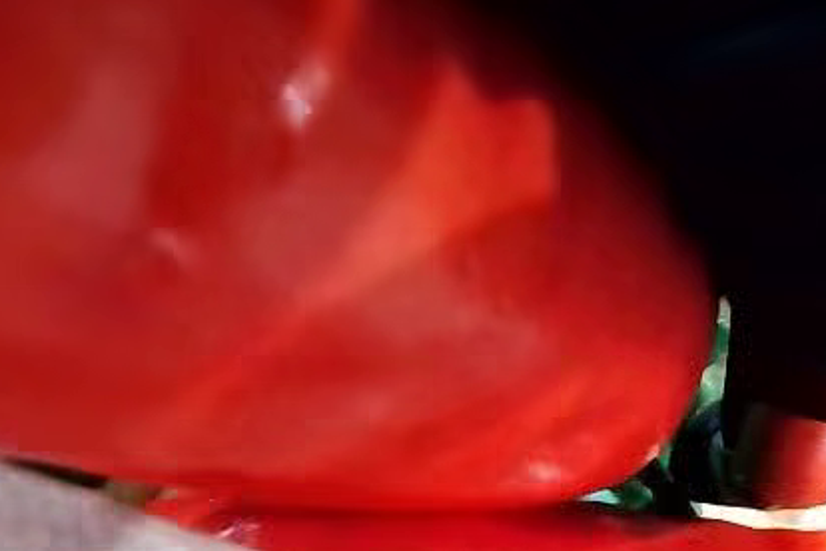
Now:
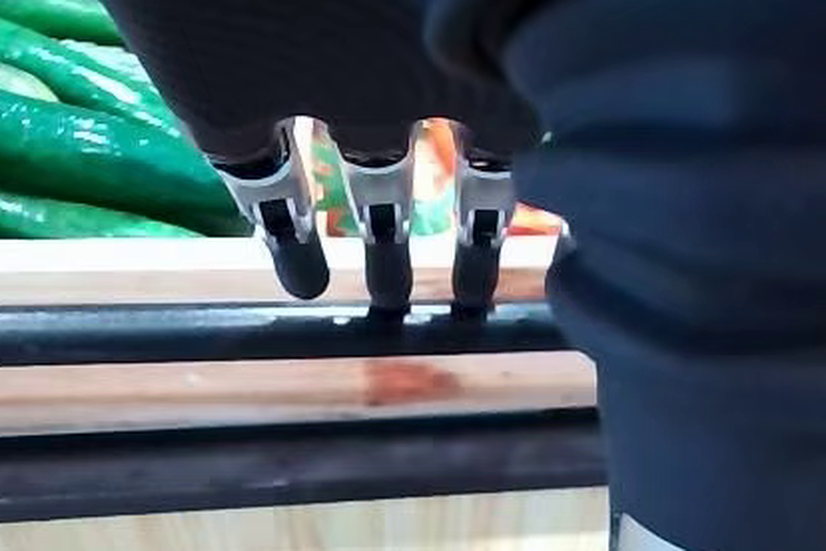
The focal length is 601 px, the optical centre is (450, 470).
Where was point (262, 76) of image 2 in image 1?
moved
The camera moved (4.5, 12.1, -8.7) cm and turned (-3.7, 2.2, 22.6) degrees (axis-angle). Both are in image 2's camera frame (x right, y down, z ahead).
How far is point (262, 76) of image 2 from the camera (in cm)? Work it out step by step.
Match in image 1: it moved, so can't triangulate
Depth: about 6.2 cm
